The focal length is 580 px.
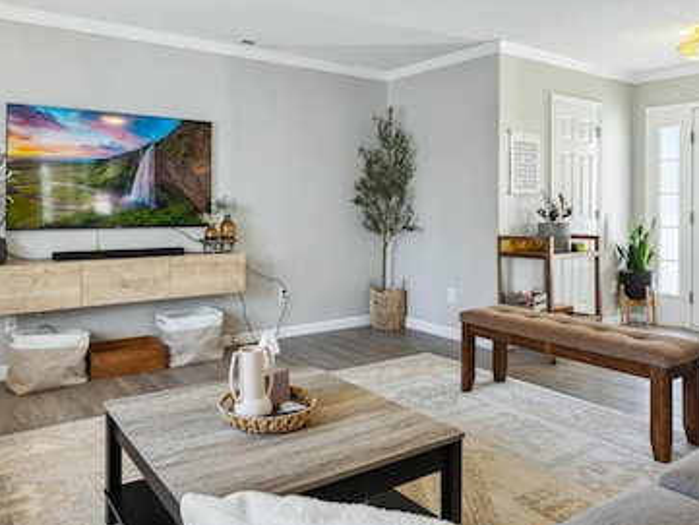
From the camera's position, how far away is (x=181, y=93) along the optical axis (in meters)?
4.24

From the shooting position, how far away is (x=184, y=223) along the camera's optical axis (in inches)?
170

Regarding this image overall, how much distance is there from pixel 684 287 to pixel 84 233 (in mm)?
5299

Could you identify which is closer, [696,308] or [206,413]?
[206,413]

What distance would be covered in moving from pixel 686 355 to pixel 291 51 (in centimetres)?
350

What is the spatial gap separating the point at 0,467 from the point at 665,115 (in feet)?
19.6

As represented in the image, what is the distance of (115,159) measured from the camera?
392cm

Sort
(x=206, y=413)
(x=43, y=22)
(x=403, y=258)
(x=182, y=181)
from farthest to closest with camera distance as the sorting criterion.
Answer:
(x=403, y=258), (x=182, y=181), (x=43, y=22), (x=206, y=413)

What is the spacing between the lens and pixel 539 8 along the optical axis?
147 inches

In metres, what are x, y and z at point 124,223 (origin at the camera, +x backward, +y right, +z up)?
(-4.01, -1.62, 0.28)

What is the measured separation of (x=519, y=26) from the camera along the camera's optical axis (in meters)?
4.11

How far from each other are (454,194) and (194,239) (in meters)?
2.21

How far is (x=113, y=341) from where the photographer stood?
4.02m

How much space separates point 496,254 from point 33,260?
11.1 ft

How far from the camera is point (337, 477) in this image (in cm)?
157

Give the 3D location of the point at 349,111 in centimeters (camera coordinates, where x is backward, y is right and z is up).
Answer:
(-525, -1, 141)

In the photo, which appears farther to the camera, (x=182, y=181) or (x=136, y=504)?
(x=182, y=181)

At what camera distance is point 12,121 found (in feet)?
11.5

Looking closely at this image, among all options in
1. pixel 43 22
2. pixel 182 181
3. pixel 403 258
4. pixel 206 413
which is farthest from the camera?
pixel 403 258

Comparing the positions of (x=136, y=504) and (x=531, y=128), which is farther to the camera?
(x=531, y=128)

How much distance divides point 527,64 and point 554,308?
6.53 feet

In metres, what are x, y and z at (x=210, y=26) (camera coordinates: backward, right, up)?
(-3.93, -1.01, 1.70)

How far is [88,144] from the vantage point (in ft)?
12.4
